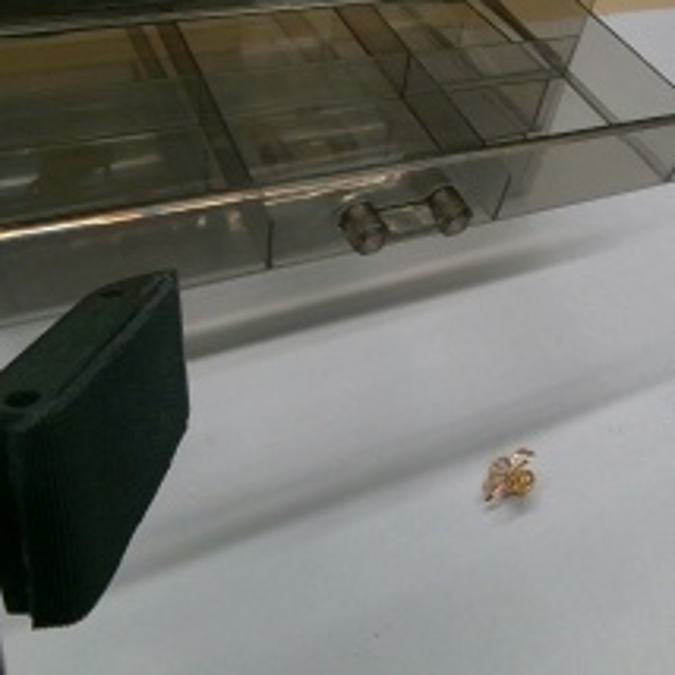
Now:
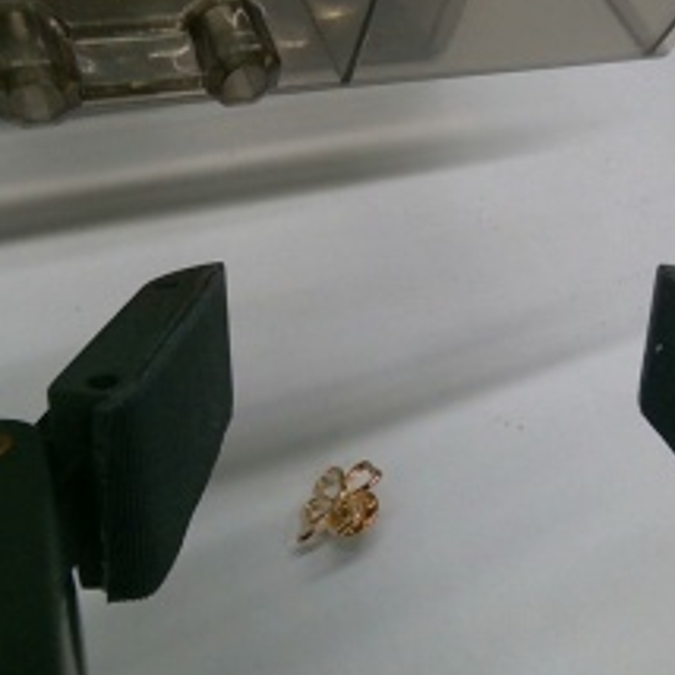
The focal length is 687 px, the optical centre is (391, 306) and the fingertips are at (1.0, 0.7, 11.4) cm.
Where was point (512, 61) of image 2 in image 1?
[583, 195]
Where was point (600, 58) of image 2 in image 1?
[636, 187]
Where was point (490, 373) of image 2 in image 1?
[595, 397]
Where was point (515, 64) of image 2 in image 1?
[585, 197]
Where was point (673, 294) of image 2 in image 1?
out of view
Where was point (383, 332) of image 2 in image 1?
[519, 375]
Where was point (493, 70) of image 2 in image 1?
[572, 202]
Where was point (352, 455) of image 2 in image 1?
[513, 447]
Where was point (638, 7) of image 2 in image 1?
[658, 155]
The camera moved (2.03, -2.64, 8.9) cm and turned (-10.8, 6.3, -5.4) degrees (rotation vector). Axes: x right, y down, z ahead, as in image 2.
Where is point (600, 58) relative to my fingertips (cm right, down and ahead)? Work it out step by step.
In image 1: (636, 187)
Lens distortion: small
Without the rotation = (636, 187) rotated by (10.8, -6.3, 5.4) degrees = (580, 75)
Disparity in x = 580 - 600 = -20 px
Pixels from centre = 580 - 391 = 189 px
Depth = (focal length * move right - pixels from centre * move ahead) / disparity = (687 * 2.03 - 189 * 8.9) / (-20) = (1394.61 - 1682.1) / (-20) = -287.49 / (-20) = 14.4 cm
Right of the camera = (x - centre x) * depth / focal length = (600 - 391) * 14.4 / 687 = 4.4 cm
Down from the camera = (y - centre y) * depth / focal length = (58 - 306) * 14.4 / 687 = -5.2 cm
Offset = (right, down, depth) - fingertips = (4.4, -5.2, 14.4) - (1.0, 0.7, 11.4) = (3.4, -5.9, 3.0) cm
Between the fingers? no
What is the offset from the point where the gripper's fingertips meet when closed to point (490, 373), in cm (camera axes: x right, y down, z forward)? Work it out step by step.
In image 1: (595, 397)
Lens distortion: small
Without the rotation = (595, 397) rotated by (10.8, -6.3, 5.4) degrees = (510, 281)
Disparity in y = 281 - 373 = -92 px
Pixels from centre = 281 - 306 = -25 px
Depth = (focal length * move down - pixels from centre * move ahead) / disparity = (687 * (-2.64) - (-25) * 8.9) / (-92) = (-1813.68 - (-222.5)) / (-92) = -1591.18 / (-92) = 17.3 cm
Right of the camera = (x - centre x) * depth / focal length = (490 - 391) * 17.3 / 687 = 2.5 cm
Down from the camera = (y - centre y) * depth / focal length = (373 - 306) * 17.3 / 687 = 1.7 cm
Offset = (right, down, depth) - fingertips = (2.5, 1.7, 17.3) - (1.0, 0.7, 11.4) = (1.5, 1.0, 5.9) cm
Between the fingers? no
